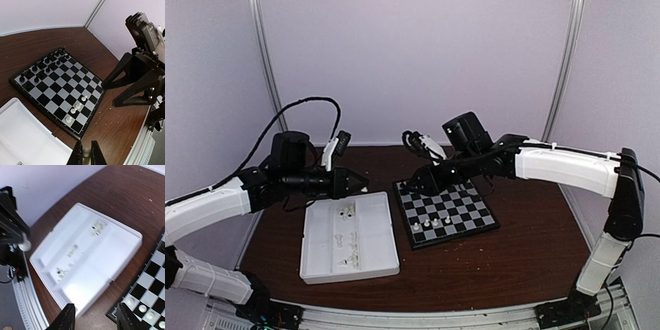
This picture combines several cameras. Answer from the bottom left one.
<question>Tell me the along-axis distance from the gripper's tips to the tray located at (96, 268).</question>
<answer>That'd be 21.0cm.</answer>
